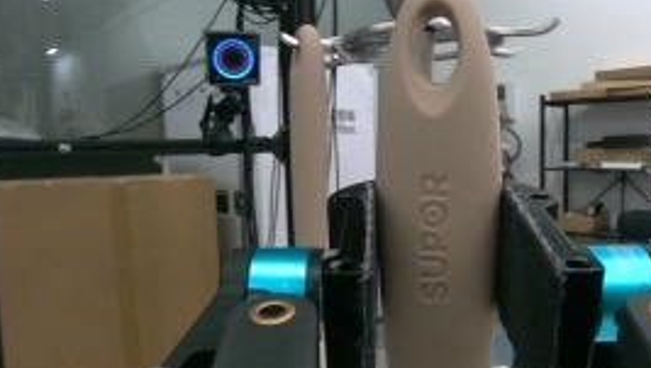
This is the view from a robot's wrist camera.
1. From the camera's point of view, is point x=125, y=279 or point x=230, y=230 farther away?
Of point x=230, y=230 and point x=125, y=279, the one farther from the camera is point x=230, y=230.
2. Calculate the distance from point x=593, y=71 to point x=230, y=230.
Taking depth into account, point x=593, y=71 and point x=230, y=230 are 2.22 m apart.
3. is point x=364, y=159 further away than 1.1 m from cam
Yes
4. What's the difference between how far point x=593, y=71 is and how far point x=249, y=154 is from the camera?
The front-to-back separation from point x=249, y=154 back to point x=593, y=71 is 1.46 m.
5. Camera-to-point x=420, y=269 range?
Point x=420, y=269 sits 0.09 m from the camera.
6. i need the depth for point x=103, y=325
Judging by eye, point x=103, y=325 is 1.97 m from the camera.
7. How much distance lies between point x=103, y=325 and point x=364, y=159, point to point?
The real-world distance between point x=103, y=325 and point x=364, y=159 is approximately 1.35 m.
